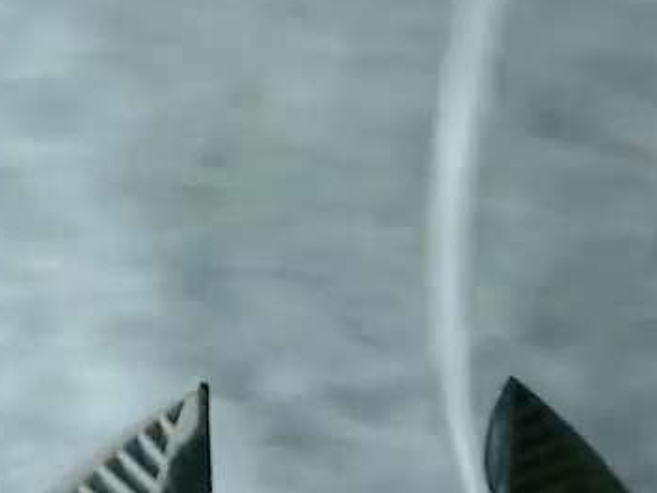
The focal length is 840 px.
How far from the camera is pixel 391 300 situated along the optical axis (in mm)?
121

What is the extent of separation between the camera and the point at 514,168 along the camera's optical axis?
118mm

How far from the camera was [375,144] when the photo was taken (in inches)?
4.60

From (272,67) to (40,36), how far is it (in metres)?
0.031

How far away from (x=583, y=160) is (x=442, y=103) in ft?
0.068

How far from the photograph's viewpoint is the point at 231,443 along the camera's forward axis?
12.6cm

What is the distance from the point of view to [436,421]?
0.409 feet

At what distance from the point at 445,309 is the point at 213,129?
1.64 inches

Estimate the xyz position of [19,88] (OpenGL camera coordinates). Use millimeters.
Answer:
(-42, 21, -115)

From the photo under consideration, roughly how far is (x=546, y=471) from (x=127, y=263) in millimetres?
64

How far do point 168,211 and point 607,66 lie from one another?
0.062m

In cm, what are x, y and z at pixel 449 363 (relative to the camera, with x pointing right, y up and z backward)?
(1.8, -1.7, -12.3)

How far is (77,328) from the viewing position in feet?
0.400

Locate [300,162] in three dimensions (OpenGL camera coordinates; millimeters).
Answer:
(-4, 11, -117)

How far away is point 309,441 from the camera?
12.6 cm

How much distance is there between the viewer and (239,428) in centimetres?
12.5

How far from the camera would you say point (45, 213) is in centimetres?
11.9

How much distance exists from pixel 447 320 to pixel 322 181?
27mm
